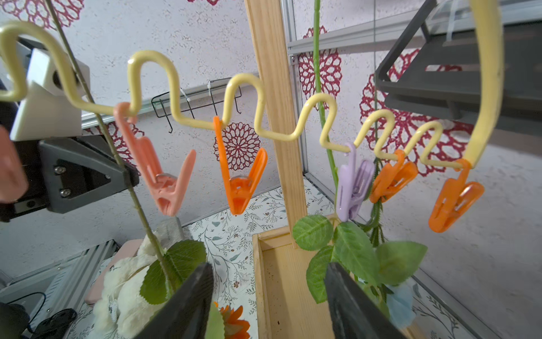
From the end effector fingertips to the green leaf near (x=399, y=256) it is 5.7 inches.
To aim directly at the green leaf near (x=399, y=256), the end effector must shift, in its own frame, down.
